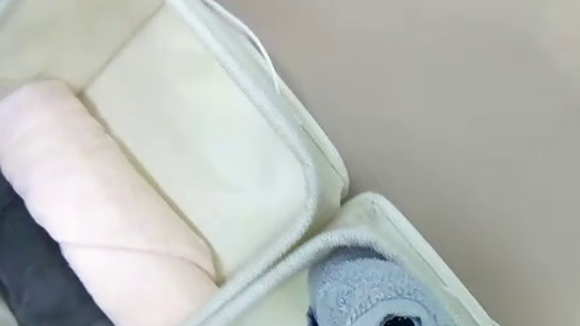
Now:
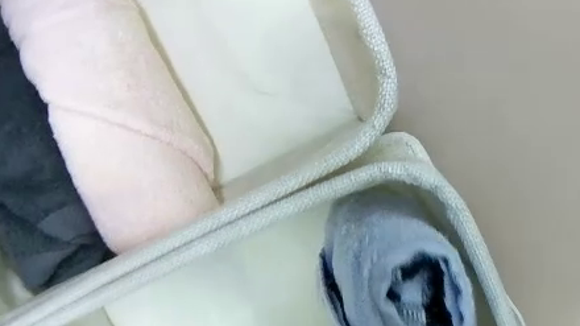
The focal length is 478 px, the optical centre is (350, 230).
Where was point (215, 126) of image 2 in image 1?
[205, 229]
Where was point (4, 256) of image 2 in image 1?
out of view
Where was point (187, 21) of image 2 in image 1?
[160, 145]
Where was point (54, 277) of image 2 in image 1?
out of view
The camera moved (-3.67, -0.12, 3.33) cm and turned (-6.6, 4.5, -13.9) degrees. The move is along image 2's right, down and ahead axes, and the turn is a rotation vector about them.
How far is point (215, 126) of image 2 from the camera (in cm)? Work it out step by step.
Same point in image 1: (205, 229)
Lens distortion: too large to triangulate
Depth ≈ 28.2 cm
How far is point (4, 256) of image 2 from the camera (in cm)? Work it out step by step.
Same point in image 1: out of view, so can't triangulate
Depth ≈ 24.9 cm
